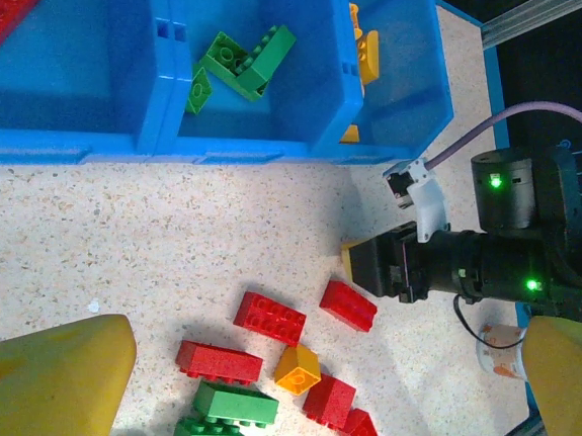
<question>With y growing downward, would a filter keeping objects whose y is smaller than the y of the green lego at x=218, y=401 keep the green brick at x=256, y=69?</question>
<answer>Yes</answer>
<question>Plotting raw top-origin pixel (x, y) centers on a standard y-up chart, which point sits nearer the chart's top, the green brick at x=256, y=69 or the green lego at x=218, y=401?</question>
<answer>The green lego</answer>
